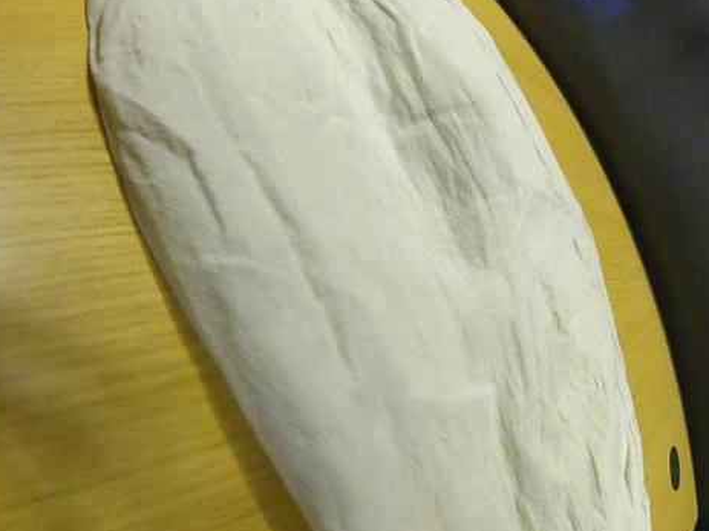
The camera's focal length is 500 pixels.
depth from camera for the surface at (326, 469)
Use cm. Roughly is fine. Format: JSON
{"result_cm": 12}
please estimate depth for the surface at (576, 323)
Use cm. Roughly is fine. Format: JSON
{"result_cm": 26}
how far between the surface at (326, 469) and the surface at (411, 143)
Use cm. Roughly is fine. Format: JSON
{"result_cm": 16}
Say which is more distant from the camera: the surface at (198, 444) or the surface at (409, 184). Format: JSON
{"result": "surface at (409, 184)"}
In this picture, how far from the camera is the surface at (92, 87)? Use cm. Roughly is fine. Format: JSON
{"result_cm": 12}
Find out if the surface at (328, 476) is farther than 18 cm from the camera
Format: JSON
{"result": false}
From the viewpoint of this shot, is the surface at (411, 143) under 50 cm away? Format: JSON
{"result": true}
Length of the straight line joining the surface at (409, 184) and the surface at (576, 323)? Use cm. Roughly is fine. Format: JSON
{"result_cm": 14}
